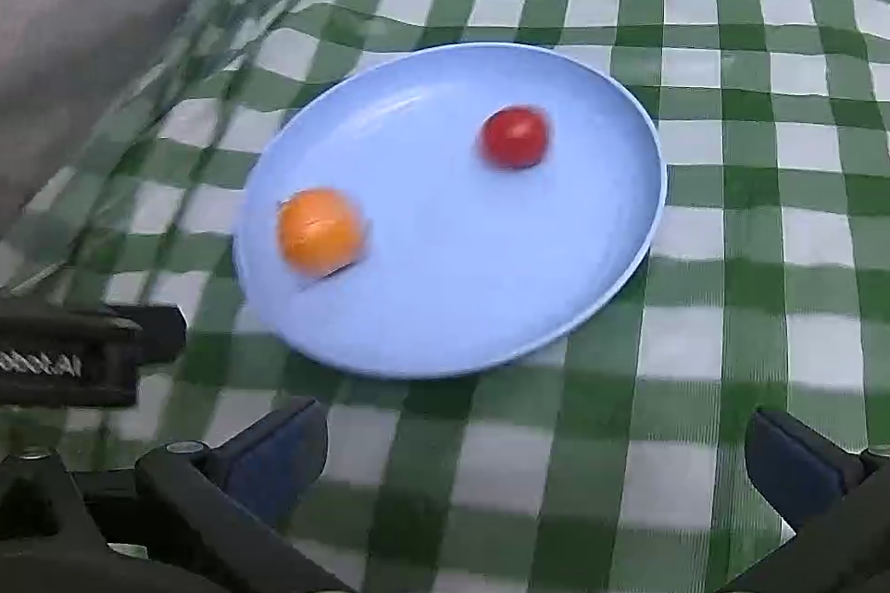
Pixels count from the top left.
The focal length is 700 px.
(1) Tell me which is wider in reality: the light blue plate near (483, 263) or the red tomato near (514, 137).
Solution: the light blue plate
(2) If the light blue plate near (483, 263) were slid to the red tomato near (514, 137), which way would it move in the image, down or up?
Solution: up
